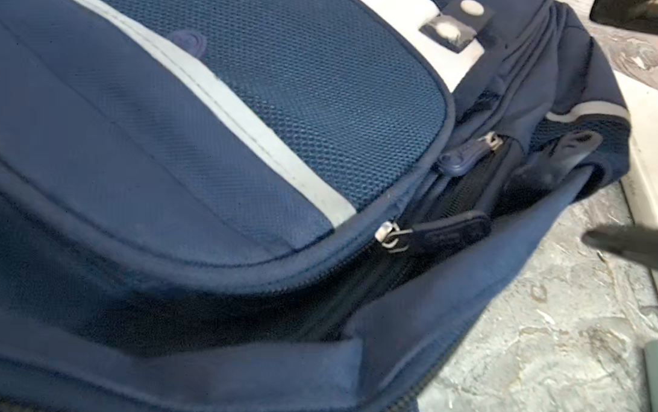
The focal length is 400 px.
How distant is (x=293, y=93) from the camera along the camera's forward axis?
14.7 centimetres

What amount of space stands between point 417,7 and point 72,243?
210mm

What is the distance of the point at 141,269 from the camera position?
0.097 m

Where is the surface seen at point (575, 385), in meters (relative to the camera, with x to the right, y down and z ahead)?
(0.140, 0.094, 0.226)

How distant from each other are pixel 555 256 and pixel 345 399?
0.236 metres

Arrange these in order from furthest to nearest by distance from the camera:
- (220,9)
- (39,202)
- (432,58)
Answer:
(432,58), (220,9), (39,202)

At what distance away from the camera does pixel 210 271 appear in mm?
102

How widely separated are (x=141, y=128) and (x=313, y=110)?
0.191 ft

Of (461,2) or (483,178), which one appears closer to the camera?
(483,178)

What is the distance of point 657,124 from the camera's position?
0.362 meters

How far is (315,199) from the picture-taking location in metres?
0.125

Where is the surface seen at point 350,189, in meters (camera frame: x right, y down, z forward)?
(0.007, -0.005, 0.135)

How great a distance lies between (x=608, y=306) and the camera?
262 mm

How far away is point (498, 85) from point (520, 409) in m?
0.158

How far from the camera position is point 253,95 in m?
0.139

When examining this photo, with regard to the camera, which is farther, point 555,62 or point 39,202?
point 555,62

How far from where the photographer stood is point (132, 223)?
0.326 feet

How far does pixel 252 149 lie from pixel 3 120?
6.0cm

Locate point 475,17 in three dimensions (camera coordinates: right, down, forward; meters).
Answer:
(0.089, -0.107, 0.237)

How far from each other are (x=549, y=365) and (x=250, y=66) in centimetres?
21.6

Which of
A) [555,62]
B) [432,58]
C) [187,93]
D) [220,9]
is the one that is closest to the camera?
[187,93]

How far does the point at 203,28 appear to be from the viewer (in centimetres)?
14.7

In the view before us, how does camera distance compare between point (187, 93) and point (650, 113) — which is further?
point (650, 113)
